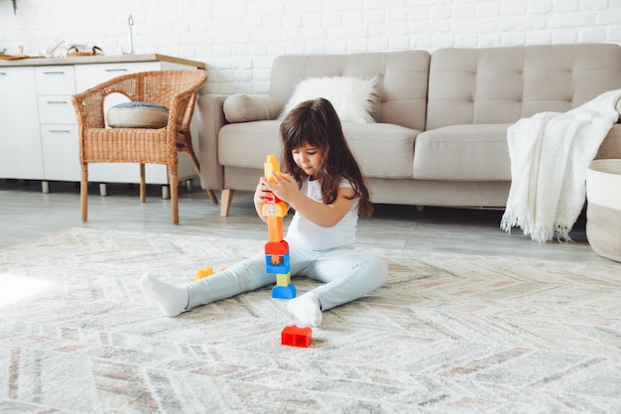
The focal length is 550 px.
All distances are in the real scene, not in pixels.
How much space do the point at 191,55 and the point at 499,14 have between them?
183 cm

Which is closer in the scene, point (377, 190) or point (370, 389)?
point (370, 389)

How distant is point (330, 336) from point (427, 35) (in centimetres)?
230

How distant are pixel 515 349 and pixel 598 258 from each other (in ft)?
3.09

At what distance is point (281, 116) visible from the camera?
2795mm

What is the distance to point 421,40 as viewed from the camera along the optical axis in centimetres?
307

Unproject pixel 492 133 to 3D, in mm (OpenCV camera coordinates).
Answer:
(712, -287, 2164)

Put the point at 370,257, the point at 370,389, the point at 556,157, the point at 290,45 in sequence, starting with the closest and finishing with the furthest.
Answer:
1. the point at 370,389
2. the point at 370,257
3. the point at 556,157
4. the point at 290,45

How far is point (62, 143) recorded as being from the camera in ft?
10.8

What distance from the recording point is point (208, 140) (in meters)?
2.60

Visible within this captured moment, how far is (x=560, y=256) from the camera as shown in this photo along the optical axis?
1901 millimetres

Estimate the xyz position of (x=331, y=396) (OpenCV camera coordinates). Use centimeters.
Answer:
(4, 32, 94)

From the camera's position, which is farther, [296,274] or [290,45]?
[290,45]

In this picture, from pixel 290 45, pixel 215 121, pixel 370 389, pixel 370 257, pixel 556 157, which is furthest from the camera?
pixel 290 45

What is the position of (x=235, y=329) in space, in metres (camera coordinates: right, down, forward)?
(-0.17, 0.27, 1.25)

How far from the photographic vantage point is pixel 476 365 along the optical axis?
1.05 meters

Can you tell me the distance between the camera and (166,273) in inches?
66.9

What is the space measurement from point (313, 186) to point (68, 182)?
9.10 ft

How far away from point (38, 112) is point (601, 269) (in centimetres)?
306

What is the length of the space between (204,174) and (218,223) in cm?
30

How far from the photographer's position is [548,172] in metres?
2.06

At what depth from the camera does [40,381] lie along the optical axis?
1009 mm

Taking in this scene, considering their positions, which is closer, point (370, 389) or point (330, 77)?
point (370, 389)
